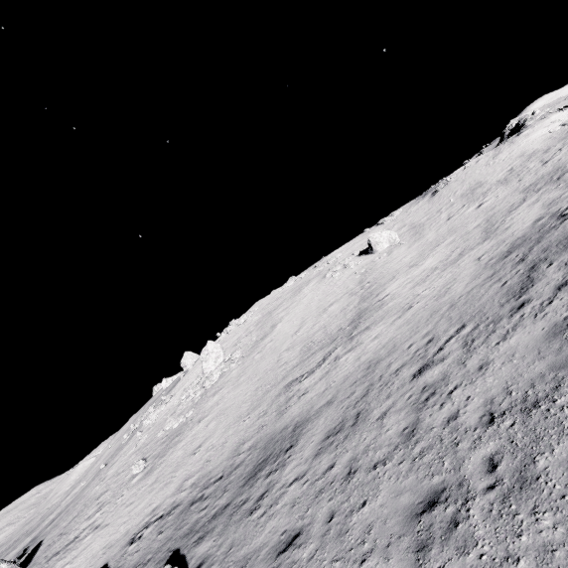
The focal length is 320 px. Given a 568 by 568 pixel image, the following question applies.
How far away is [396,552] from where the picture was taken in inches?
234

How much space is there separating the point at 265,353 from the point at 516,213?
22.1m

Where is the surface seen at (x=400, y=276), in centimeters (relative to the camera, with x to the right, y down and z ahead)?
(911, -53, 2501)

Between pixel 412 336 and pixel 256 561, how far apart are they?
34.0 feet

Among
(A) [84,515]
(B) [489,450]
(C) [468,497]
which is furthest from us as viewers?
(A) [84,515]

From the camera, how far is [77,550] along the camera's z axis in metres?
20.0

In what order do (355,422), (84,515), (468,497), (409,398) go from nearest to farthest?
(468,497) < (409,398) < (355,422) < (84,515)

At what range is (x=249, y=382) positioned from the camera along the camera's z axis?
86.0 feet

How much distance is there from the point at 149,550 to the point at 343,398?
1068 cm

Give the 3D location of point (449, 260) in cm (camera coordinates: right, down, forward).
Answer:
(1082, -148, 2100)

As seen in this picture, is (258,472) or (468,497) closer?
(468,497)

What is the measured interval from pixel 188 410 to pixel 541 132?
47.9 meters

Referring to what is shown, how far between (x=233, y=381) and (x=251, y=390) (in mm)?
5386

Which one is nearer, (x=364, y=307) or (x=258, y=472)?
(x=258, y=472)

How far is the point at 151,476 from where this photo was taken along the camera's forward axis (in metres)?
23.1

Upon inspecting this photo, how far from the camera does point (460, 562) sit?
16.6ft

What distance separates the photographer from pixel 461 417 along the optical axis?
796 cm

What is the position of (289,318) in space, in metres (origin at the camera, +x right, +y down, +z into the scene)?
(0.58, 3.83, 34.78)

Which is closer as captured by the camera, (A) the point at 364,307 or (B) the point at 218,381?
(A) the point at 364,307

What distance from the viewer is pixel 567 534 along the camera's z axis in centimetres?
446

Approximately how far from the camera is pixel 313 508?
8.77 metres

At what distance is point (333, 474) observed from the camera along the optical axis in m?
9.57

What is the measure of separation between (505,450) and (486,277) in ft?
34.3
